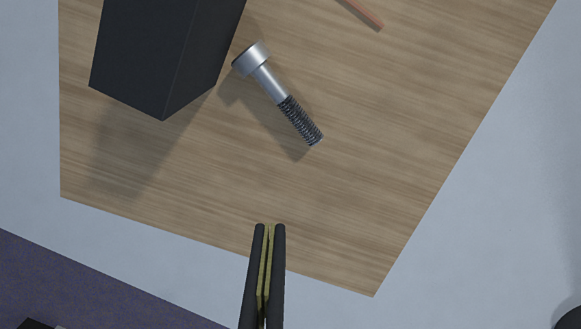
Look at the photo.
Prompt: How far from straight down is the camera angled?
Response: 26 degrees.

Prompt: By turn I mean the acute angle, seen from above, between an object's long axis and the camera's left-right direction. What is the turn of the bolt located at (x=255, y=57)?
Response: 51 degrees.

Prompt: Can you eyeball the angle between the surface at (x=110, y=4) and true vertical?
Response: 90 degrees.

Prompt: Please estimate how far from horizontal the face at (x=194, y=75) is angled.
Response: 90 degrees.

